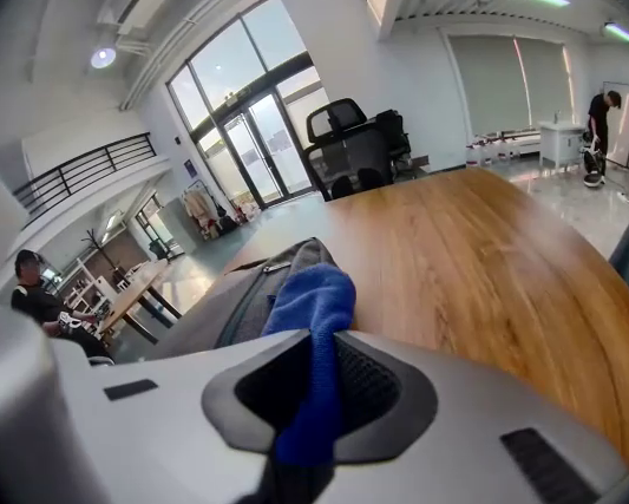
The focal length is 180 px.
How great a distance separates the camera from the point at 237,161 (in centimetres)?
391.4

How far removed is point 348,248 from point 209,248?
453.0 cm

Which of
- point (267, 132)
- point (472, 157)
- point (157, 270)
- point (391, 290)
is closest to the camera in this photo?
point (391, 290)

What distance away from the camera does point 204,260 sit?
3.544 meters

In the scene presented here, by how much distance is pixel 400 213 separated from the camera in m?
0.464

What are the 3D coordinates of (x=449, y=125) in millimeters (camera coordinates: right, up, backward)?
(2350, 2189, -2233)

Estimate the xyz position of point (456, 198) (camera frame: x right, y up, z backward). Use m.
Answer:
(0.393, 0.144, -0.403)

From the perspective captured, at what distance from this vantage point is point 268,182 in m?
4.145

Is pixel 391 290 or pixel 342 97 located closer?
pixel 391 290

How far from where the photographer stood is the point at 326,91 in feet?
8.170

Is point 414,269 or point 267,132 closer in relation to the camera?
point 414,269

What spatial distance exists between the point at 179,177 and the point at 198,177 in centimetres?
78.7

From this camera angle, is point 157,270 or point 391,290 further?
point 157,270

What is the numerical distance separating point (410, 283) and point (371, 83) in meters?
3.542

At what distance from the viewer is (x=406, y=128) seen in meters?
2.506

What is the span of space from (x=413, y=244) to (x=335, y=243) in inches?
7.84

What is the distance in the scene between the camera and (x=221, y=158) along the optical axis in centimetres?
396.4

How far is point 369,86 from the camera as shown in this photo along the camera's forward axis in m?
2.241

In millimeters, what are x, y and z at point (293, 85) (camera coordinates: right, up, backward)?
(-447, 3284, -2718)

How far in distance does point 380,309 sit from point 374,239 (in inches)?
7.91

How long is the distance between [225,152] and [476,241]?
16.449ft

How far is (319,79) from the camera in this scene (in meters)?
2.544

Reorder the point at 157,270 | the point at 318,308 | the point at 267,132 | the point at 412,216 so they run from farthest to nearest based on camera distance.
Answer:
the point at 267,132 > the point at 157,270 > the point at 412,216 > the point at 318,308
